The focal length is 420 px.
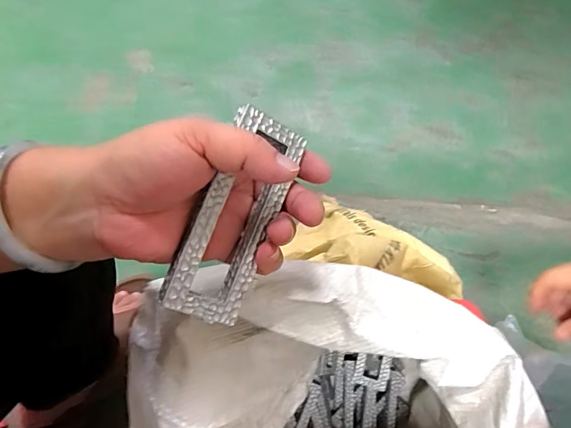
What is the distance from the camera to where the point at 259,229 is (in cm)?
23.1

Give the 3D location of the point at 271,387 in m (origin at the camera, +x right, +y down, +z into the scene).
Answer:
(-0.011, 0.137, 0.334)

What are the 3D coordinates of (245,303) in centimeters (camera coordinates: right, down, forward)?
(-2.3, 5.2, 24.7)

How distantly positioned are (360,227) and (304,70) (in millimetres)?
355

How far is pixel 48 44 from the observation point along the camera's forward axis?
0.863 metres

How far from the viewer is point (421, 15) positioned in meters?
0.823

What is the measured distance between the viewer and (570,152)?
711 mm

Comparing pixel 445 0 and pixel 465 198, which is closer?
pixel 465 198

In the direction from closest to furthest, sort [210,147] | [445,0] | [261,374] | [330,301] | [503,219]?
[210,147]
[330,301]
[261,374]
[503,219]
[445,0]

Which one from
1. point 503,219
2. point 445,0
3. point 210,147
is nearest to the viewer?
point 210,147

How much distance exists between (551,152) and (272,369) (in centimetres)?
65.3

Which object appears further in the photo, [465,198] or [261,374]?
[465,198]

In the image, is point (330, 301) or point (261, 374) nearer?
point (330, 301)

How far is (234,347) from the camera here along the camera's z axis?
11.24 inches

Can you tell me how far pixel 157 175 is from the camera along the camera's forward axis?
0.190m

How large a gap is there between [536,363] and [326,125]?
51.2 cm

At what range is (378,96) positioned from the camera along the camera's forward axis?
0.783 meters

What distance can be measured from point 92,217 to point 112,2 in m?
0.855

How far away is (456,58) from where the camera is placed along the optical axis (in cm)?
78.7

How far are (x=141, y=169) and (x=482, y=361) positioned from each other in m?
0.268

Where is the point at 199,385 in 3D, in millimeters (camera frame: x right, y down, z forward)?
(-53, 107, 267)

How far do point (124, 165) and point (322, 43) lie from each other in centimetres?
71.1

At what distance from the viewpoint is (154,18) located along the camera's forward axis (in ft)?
2.828
